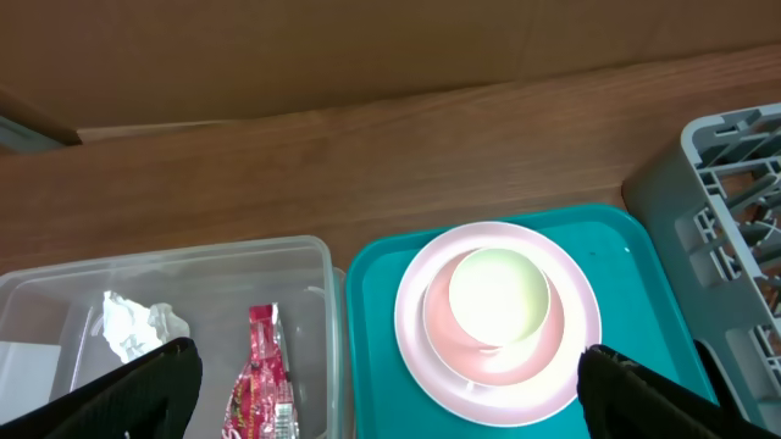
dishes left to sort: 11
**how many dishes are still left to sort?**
there are 11 dishes left to sort.

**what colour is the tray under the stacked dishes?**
teal

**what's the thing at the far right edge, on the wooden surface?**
it's a grey plastic rack or basket with slatted openings.

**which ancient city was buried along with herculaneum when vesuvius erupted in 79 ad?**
pompeii was buried in that eruption too.

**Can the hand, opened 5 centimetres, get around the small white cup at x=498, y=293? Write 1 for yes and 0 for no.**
0

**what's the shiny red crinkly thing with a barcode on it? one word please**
wrapper

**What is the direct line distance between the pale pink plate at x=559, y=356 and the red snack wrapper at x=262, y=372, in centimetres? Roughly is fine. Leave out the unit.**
27

